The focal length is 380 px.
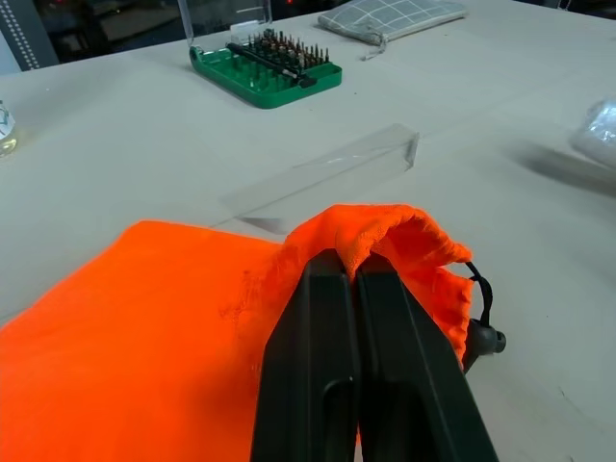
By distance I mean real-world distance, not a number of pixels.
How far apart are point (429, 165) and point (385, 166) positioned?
0.110ft

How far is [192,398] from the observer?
144 mm

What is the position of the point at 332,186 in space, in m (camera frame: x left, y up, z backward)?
(-0.018, 0.032, -0.269)

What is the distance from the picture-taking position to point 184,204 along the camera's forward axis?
10.13 inches

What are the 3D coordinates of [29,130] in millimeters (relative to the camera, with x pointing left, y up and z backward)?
(262, 95, -354)

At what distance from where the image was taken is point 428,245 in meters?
0.10

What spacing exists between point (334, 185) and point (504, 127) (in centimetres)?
17.2

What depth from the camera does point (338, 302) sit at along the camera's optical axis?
2.70 inches

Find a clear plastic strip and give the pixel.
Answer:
[328,174]

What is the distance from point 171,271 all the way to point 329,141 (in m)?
0.18

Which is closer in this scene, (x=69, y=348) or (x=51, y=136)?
(x=69, y=348)

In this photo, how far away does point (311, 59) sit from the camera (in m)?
0.41

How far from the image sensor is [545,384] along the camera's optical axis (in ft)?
0.51

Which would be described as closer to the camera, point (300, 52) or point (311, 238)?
point (311, 238)

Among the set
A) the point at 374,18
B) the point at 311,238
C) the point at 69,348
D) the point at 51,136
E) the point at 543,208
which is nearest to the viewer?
the point at 311,238

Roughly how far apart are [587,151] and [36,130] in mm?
474

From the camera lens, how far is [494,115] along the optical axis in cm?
34.5

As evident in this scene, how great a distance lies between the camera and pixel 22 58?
1.950 ft
